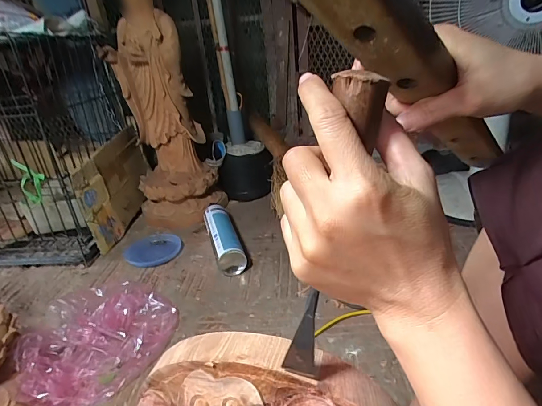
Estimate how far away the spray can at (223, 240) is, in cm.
90.1
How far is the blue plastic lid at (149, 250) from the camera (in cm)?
90.1
